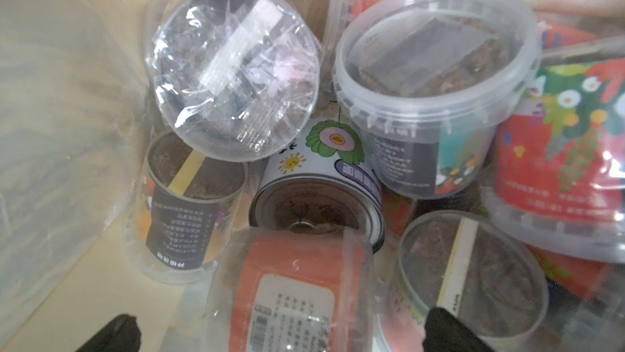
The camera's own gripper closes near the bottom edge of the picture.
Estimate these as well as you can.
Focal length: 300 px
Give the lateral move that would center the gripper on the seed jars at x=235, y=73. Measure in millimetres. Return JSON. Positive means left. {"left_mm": 22}
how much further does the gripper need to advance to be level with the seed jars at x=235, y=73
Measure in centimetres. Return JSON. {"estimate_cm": 6.9}
